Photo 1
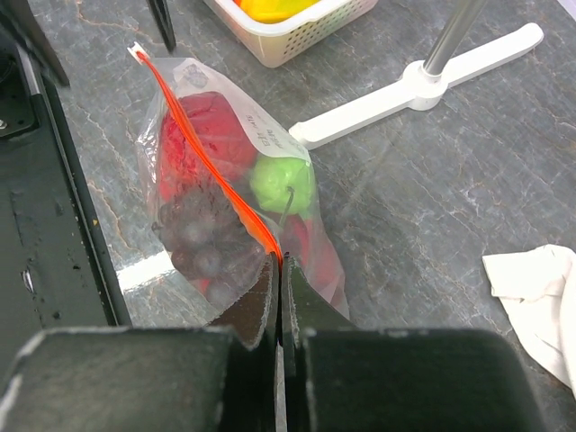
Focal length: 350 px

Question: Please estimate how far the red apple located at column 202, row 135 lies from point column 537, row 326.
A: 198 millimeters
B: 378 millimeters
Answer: B

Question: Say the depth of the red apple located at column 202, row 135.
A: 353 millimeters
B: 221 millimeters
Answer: B

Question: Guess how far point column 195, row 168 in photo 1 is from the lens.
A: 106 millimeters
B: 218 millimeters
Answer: B

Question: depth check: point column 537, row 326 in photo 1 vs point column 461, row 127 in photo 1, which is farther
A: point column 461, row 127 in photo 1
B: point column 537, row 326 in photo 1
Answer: A

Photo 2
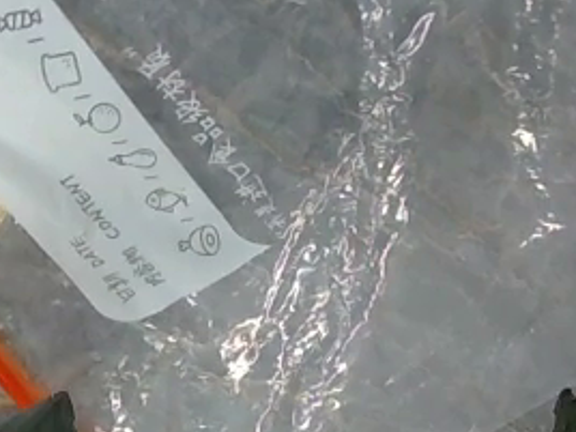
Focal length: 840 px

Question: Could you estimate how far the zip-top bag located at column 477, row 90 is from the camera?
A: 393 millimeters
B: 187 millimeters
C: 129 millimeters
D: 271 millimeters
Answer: D

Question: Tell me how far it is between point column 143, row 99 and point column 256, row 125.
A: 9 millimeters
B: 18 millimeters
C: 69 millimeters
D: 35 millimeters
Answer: D

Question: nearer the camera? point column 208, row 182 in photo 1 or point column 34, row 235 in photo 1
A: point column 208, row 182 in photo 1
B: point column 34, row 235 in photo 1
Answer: A

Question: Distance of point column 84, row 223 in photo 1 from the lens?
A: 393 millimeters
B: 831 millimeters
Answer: A

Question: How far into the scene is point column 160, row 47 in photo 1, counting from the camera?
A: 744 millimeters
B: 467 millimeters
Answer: B

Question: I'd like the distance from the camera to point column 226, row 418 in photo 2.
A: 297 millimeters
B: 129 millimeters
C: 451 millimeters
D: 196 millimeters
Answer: A

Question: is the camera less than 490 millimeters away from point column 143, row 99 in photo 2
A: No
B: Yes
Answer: B

